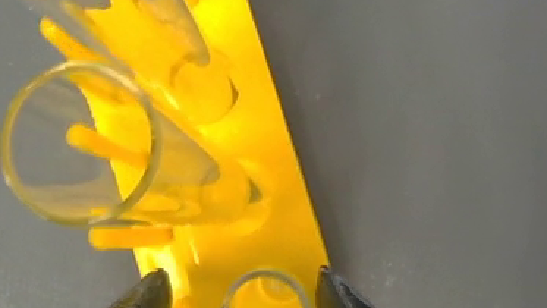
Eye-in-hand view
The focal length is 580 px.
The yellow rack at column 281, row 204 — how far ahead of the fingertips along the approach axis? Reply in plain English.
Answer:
20mm forward.
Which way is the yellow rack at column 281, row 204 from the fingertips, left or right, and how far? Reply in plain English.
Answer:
From here, 10mm right.
